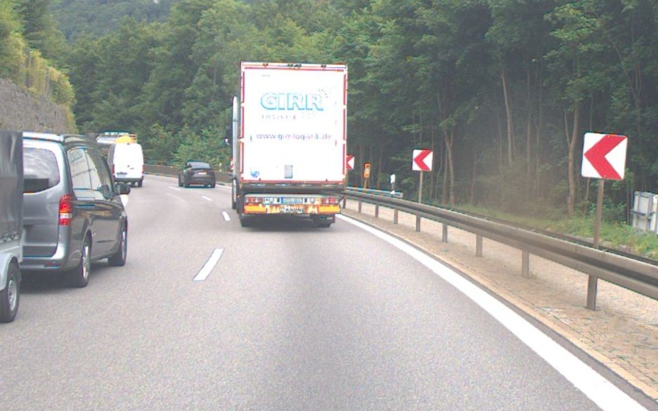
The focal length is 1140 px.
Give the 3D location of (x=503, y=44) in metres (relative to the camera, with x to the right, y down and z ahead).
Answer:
(7.46, -6.60, 48.64)

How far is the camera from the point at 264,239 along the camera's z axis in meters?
25.6

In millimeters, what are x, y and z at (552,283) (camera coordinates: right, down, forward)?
(3460, 1140, 17538)

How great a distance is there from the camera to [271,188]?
26.9 metres

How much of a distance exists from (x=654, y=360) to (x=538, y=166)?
44323 mm

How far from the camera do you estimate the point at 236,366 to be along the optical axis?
9252mm

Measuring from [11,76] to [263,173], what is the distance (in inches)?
548

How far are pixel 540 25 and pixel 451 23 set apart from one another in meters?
10.1

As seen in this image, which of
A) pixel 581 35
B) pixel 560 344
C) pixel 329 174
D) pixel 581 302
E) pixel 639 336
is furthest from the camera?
pixel 581 35

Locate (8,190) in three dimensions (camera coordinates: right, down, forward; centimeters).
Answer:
(-354, -17, 1291)

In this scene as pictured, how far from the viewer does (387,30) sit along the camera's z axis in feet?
220

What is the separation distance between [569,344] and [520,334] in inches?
30.2

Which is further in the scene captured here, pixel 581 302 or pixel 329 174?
pixel 329 174

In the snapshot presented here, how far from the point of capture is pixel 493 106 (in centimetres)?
5896

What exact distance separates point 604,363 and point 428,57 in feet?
171

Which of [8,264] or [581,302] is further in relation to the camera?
[581,302]

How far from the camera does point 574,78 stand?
1973 inches

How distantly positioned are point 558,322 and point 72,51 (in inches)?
1726

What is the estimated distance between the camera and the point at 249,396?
806 centimetres

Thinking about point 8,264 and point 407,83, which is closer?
point 8,264

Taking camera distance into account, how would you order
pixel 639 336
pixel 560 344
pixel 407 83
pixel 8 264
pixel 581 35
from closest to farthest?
pixel 560 344 → pixel 639 336 → pixel 8 264 → pixel 581 35 → pixel 407 83

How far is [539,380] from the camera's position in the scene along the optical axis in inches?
341

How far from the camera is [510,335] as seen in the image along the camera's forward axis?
11039mm
